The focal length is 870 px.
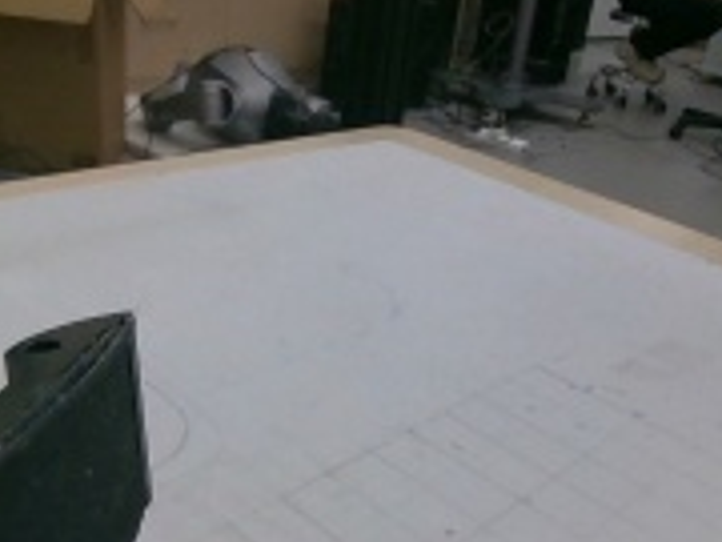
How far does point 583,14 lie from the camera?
3899 mm

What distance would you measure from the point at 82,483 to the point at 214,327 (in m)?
0.272

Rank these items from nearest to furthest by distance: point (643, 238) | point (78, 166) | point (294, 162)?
1. point (643, 238)
2. point (294, 162)
3. point (78, 166)

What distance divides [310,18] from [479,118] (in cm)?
75.8

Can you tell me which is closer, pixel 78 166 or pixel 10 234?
pixel 10 234

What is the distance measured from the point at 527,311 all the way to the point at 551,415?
0.090 m

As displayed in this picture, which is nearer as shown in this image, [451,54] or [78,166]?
[78,166]

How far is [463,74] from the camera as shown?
361.3cm

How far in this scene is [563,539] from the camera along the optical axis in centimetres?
25.6

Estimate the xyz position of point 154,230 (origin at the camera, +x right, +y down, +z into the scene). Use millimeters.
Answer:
(-101, -19, 436)

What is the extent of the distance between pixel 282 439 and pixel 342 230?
196 millimetres

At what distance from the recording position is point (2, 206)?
1.442 ft

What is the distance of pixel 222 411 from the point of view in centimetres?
29.8

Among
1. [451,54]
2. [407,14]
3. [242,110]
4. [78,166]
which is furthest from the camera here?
[451,54]

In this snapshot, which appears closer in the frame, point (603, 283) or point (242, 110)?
point (603, 283)

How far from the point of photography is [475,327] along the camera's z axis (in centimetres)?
37.9

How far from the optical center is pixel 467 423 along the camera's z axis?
309mm

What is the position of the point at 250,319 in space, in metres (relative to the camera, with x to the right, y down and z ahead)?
(-0.045, 0.020, 0.362)

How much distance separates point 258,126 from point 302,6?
973 millimetres

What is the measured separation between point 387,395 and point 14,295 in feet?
0.519

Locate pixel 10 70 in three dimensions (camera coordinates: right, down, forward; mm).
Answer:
(-871, -497, 2232)

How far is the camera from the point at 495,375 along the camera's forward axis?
0.344 metres

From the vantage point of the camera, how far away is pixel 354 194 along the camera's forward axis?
52.5cm
